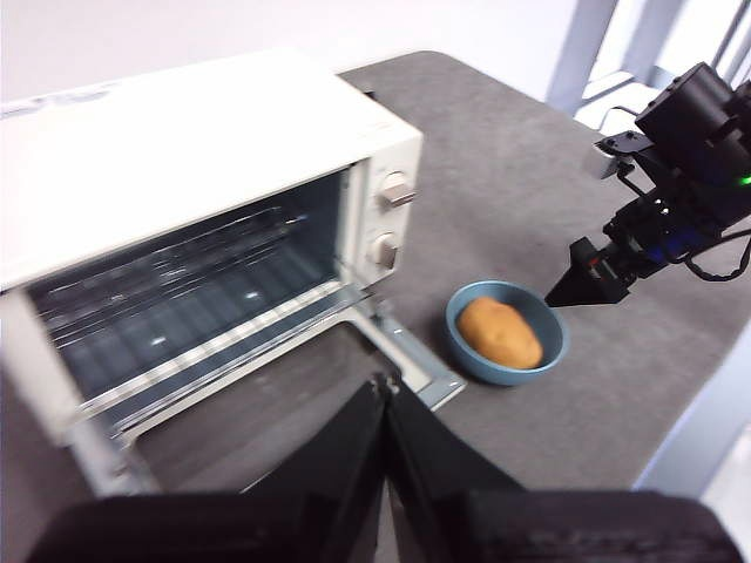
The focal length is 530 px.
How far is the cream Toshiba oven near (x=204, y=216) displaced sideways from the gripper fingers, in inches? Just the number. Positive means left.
5.0
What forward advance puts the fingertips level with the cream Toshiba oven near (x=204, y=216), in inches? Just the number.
10.3
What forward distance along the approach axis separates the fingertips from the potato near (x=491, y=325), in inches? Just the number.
15.0
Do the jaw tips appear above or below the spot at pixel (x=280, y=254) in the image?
below
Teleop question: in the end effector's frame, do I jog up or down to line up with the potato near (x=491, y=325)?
down
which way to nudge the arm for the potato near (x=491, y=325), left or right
right
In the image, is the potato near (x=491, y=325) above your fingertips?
yes
